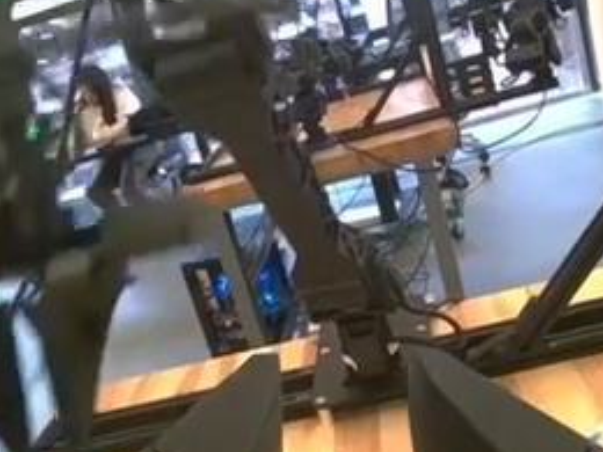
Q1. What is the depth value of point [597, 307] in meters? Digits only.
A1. 0.74

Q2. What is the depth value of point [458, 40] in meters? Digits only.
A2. 2.49

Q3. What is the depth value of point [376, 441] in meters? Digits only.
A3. 0.67

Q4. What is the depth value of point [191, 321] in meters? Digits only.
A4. 3.37

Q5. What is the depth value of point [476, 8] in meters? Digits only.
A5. 2.43

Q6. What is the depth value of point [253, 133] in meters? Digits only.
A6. 0.56

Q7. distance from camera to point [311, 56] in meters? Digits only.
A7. 2.19

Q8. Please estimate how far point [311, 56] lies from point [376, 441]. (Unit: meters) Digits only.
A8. 1.67

